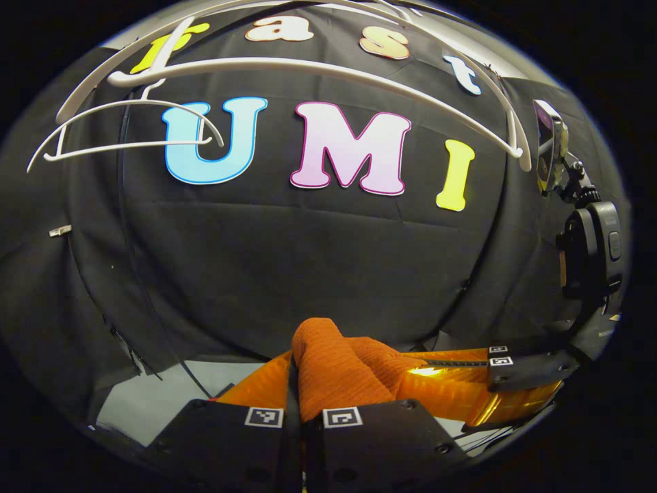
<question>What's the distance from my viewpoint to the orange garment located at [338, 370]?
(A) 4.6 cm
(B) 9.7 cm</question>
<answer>(B)</answer>
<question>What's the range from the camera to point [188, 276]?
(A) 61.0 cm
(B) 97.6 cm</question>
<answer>(A)</answer>
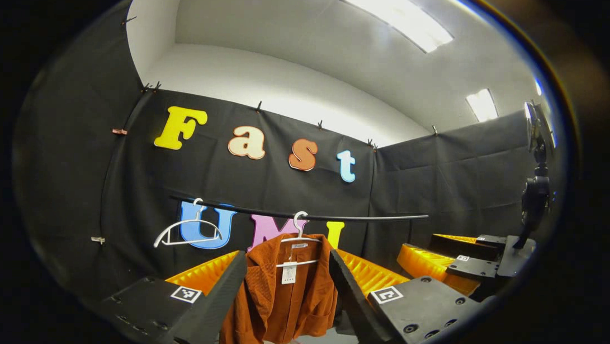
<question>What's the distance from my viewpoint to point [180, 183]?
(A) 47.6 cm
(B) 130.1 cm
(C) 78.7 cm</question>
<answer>(C)</answer>
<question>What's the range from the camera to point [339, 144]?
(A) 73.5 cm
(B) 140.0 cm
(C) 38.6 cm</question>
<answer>(B)</answer>
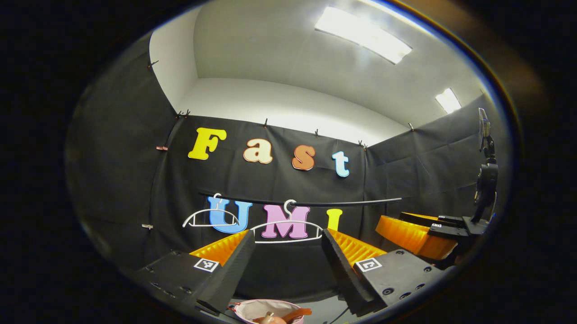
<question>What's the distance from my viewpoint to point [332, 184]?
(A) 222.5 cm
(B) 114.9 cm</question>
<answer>(B)</answer>
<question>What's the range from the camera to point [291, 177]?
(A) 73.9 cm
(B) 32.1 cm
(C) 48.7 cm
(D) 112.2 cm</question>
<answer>(D)</answer>
